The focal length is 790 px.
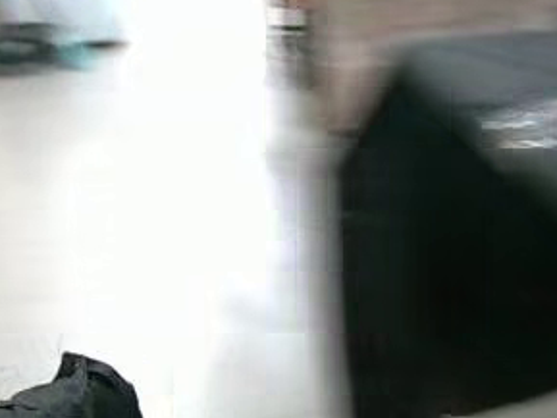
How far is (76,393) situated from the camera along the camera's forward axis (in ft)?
0.303

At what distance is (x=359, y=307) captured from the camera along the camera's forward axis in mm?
805

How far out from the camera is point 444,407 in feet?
2.889

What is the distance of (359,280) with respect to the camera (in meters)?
0.793

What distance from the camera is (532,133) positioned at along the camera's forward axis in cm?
50.6
